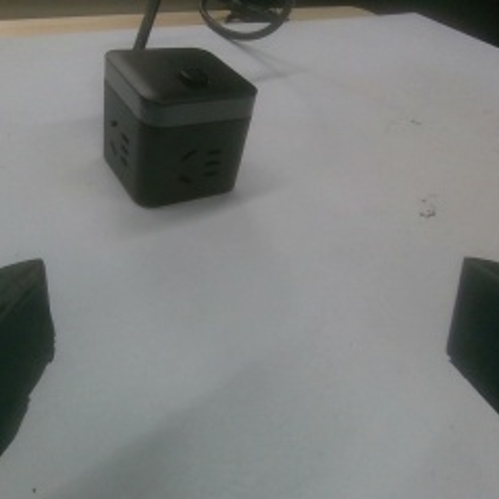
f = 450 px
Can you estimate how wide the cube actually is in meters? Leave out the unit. 0.07
